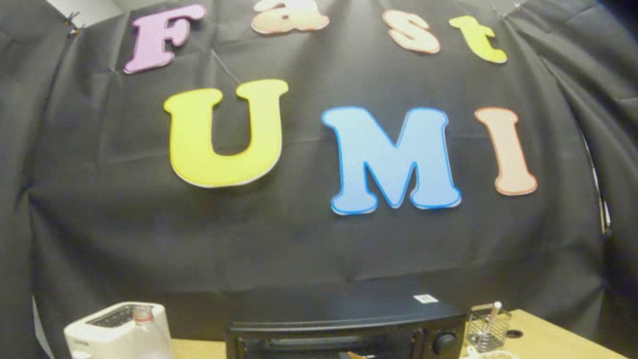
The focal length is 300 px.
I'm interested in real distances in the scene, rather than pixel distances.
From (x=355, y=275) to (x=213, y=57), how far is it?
2.849 feet

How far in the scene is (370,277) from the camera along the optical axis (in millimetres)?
715

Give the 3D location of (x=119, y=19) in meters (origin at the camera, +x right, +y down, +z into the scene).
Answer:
(-0.820, -0.901, 0.954)

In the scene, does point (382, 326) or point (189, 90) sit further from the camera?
point (189, 90)

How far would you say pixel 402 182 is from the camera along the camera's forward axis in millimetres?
781

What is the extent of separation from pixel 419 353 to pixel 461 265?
1.515 ft

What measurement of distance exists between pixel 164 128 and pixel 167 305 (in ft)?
1.893

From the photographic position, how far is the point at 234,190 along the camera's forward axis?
2.398ft

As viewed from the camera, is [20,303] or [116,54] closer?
[20,303]

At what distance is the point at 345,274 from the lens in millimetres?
713

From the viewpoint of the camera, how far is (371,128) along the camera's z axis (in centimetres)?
81.6

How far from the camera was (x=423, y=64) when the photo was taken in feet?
3.027

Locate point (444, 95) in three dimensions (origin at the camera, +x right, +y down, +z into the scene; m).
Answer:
(0.417, -0.324, 0.885)

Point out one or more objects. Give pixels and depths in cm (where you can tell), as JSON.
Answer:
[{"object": "wire holder", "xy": [487, 324]}, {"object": "black electric oven", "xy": [397, 324], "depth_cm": 35.5}, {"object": "white toaster", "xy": [100, 346], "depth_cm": 31.7}, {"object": "small bottle", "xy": [149, 344], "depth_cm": 34.2}]

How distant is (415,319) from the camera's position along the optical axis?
14.25 inches

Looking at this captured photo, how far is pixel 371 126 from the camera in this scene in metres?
0.818

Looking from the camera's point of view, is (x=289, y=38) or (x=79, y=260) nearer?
(x=79, y=260)

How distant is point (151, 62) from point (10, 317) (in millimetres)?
1087
